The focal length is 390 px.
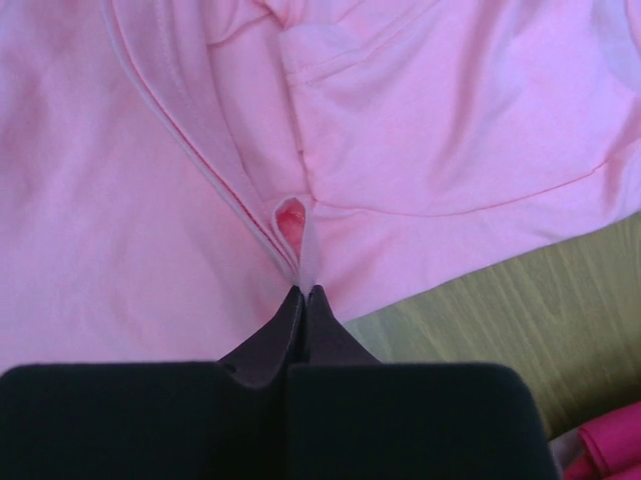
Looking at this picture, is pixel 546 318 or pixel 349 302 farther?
pixel 546 318

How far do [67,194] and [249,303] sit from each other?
10.0 cm

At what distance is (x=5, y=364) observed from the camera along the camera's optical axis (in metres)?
0.187

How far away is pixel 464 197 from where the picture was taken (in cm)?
21.7

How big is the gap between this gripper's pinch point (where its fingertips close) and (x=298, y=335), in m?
0.048

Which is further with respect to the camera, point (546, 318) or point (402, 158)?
point (546, 318)

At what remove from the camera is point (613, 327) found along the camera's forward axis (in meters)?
0.259

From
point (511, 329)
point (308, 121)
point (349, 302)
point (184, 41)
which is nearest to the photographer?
point (184, 41)

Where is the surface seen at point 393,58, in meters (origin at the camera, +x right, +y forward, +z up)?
(0.036, 0.203, 0.095)

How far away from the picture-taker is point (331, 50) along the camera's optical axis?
19.3cm

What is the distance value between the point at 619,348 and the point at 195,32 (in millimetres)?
319

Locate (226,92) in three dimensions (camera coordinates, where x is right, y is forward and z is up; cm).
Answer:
(-4.7, 19.1, 7.3)

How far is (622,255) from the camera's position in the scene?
0.826ft

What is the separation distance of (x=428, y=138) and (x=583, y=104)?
10.2 cm

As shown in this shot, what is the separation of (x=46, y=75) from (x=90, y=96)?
1.9cm

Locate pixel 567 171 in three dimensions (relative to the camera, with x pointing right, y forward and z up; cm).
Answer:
(14.2, 22.6, 4.1)

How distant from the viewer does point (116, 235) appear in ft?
0.622

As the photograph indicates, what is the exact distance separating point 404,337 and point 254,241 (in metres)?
0.104

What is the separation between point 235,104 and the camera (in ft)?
0.631

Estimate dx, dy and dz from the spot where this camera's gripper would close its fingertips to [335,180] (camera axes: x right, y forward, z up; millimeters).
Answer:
(12, 58, 52)

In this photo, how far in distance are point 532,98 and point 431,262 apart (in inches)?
4.35

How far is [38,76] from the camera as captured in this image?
0.174 metres

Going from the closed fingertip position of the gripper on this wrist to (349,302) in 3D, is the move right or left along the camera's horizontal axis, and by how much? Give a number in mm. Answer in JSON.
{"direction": "right", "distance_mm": 20}

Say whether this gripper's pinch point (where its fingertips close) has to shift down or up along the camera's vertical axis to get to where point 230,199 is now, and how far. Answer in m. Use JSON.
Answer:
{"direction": "up", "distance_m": 0.040}

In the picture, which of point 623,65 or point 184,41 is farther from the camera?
point 623,65

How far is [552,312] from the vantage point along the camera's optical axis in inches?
9.75

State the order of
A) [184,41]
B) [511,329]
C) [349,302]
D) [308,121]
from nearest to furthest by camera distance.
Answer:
[184,41] → [308,121] → [349,302] → [511,329]
